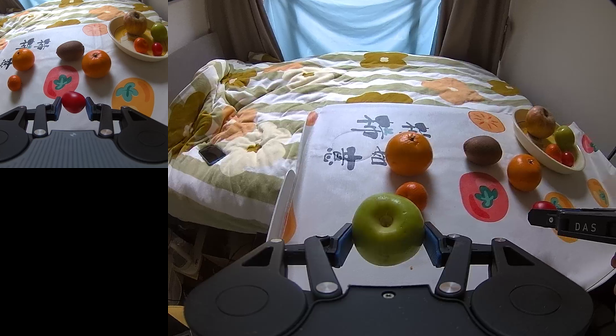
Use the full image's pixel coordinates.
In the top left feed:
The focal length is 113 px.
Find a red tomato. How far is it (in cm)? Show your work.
Pixel: (73, 102)
Edge pixels: (63, 94), (82, 109)
Apparent size = sqrt((82 - 63)^2 + (109 - 94)^2) = 24 px
Actual size: about 3.0 cm
Distance from the camera = focal length * actual size / apparent size = 113 * 3.0 / 24 = 14.1 cm
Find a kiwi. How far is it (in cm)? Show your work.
Pixel: (70, 50)
Edge pixels: (56, 53), (84, 48)
Apparent size = sqrt((84 - 56)^2 + (53 - 48)^2) = 28 px
Actual size: about 6.7 cm
Distance from the camera = focal length * actual size / apparent size = 113 * 6.7 / 28 = 27.0 cm
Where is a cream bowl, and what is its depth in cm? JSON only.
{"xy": [119, 46], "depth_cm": 23.8}
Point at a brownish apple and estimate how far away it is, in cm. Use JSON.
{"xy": [135, 22], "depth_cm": 23.9}
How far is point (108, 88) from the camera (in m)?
0.209
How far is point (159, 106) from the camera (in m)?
0.161
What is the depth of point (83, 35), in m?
0.329
